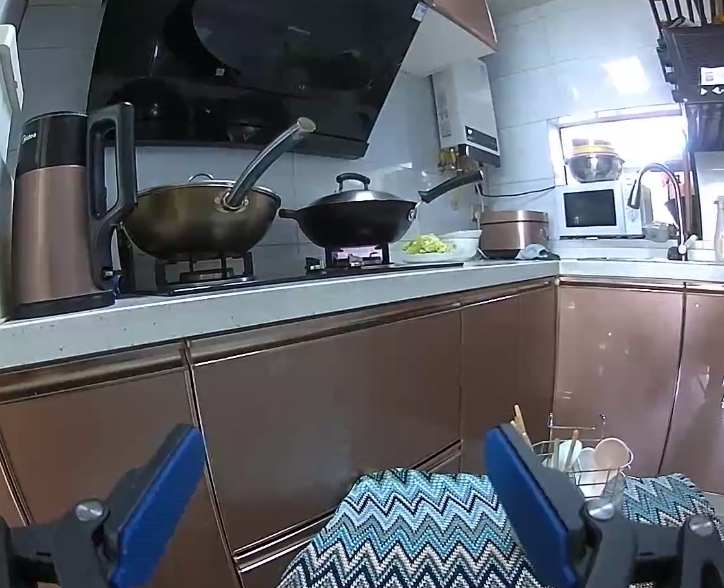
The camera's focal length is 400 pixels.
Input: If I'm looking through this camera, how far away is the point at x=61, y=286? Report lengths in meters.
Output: 0.37 meters
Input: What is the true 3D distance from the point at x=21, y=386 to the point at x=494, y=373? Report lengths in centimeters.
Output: 96 centimeters
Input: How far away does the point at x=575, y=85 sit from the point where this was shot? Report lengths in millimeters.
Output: 1526 millimeters
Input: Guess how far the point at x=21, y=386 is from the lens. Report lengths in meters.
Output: 0.30 meters
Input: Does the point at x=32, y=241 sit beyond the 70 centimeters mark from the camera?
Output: no
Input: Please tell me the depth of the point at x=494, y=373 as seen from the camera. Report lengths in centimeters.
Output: 95 centimeters
